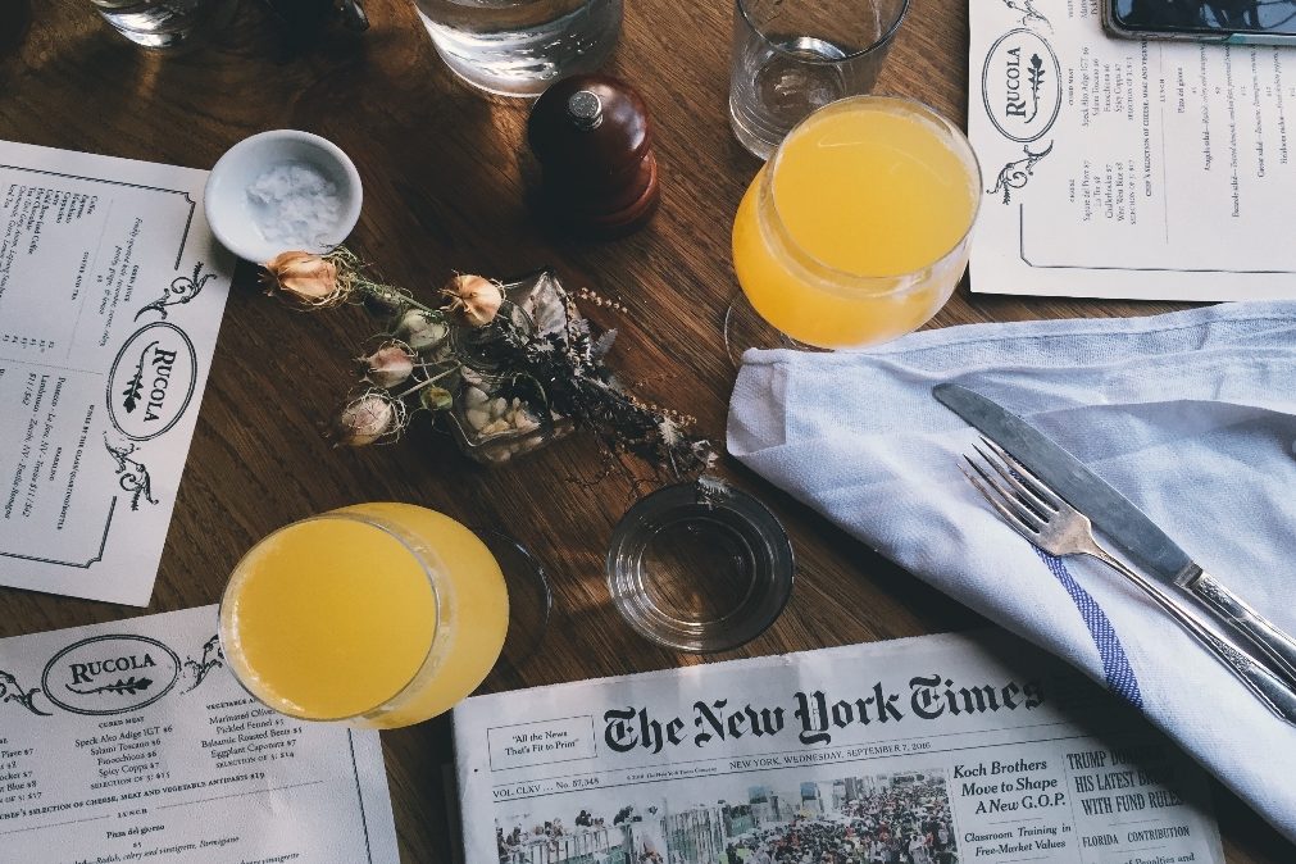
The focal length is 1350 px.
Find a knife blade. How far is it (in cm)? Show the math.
Pixel: (1072, 482)
Endpoints: (940, 383), (1188, 573)
Size in pixels = √((1188 − 940)² + (573 − 383)²) = 312 px
Actual size ≈ 12.6 cm
Distance = focal length × actual size ÷ size in pixels = 1350 × 12.6 ÷ 312 = 54.5 cm
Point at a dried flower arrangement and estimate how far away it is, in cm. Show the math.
Pixel: (485, 364)
Endpoints: (267, 290), (710, 450)
Size in pixels = √((710 − 267)² + (450 − 290)²) = 471 px
Actual size ≈ 17.4 cm
Distance = focal length × actual size ÷ size in pixels = 1350 × 17.4 ÷ 471 = 49.9 cm
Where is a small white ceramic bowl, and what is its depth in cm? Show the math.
Pixel: (251, 167)
Endpoints: (205, 209), (354, 168)
Size in pixels = √((354 − 205)² + (209 − 168)²) = 155 px
Actual size ≈ 6.5 cm
Distance = focal length × actual size ÷ size in pixels = 1350 × 6.5 ÷ 155 = 56.6 cm
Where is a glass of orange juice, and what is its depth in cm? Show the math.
Pixel: (365, 615)
Endpoints: (221, 631), (508, 600)
Size in pixels = √((508 − 221)² + (631 − 600)²) = 289 px
Actual size ≈ 10.6 cm
Distance = focal length × actual size ÷ size in pixels = 1350 × 10.6 ÷ 289 = 49.5 cm
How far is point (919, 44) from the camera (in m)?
0.580
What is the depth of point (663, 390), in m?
0.564
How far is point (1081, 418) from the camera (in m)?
0.549
